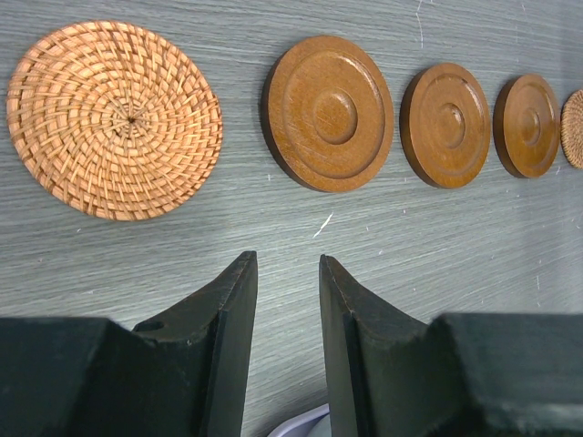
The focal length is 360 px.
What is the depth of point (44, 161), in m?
0.18
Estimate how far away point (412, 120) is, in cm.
28.9
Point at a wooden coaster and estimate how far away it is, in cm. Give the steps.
Position in the image: (326, 120)
Opposite edges: (327, 35), (327, 190)
Size in pixels = 190 - 35 = 155 px
True size ≈ 10.6 cm
Distance = focal length * true size / size in pixels = 360 * 10.6 / 155 = 24.6 cm
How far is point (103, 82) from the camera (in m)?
0.19
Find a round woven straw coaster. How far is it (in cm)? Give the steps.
Position in the image: (116, 125)
Opposite edges: (59, 197), (167, 42)
Size in pixels = sqrt((167 - 59)^2 + (197 - 42)^2) = 189 px
True size ≈ 10.4 cm
Distance = focal length * true size / size in pixels = 360 * 10.4 / 189 = 19.8 cm
